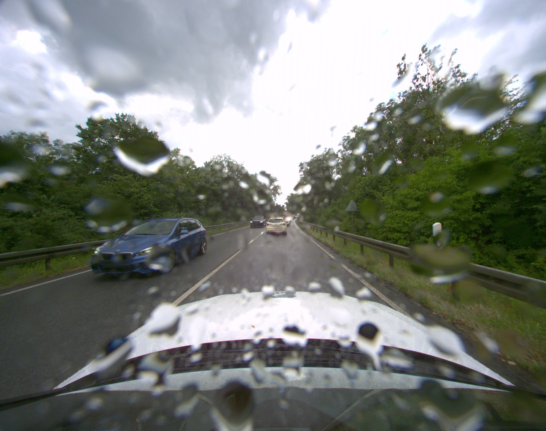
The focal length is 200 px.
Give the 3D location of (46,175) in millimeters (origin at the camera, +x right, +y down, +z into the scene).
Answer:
(-10089, -1690, 8946)

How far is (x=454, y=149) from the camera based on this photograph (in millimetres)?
7473

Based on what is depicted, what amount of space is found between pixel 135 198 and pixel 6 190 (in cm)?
640

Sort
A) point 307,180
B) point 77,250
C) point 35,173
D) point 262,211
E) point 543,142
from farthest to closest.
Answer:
point 262,211
point 307,180
point 35,173
point 77,250
point 543,142

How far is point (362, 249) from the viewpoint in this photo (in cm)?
893

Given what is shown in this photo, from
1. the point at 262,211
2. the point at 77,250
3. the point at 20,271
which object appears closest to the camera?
the point at 20,271

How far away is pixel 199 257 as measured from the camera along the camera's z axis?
786 cm

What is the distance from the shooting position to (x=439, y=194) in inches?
269

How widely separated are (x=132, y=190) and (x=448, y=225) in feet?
55.3

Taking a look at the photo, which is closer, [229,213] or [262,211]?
[229,213]

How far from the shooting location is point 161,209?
15.9 m

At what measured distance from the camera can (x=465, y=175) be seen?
21.0 feet

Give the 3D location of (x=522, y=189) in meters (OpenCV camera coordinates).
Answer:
(6.13, -0.61, 5.10)

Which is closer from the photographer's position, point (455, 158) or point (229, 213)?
point (455, 158)

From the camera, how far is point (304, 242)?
39.4 feet

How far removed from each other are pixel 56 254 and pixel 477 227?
12.3 m

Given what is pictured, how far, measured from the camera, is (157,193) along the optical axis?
638 inches

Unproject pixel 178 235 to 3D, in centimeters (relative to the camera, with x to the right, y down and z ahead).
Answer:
(-318, 67, 660)

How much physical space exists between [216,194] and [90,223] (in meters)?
24.3

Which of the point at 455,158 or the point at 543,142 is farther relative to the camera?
the point at 455,158

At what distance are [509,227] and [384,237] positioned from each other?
12.2ft

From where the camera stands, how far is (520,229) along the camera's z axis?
5.35 meters

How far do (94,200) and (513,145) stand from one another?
16.3 metres
